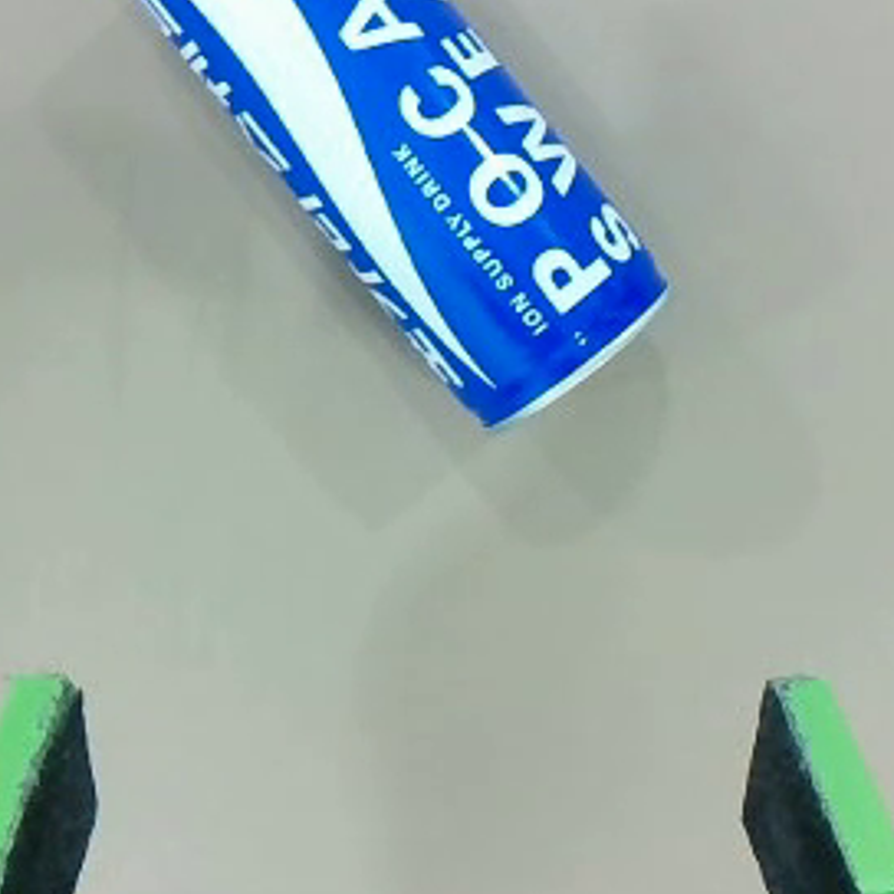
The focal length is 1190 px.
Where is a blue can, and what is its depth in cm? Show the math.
Location: (300, 11)
Opposite edges: (297, 193), (481, 44)
Apparent span = √((481 - 297)² + (193 - 44)²) = 237 px
Real span ≈ 4.8 cm
Depth = focal length · real span / apparent span = 1190 · 4.8 / 237 = 24.1 cm
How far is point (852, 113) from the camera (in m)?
0.280
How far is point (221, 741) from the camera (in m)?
0.285
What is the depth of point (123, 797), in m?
0.285
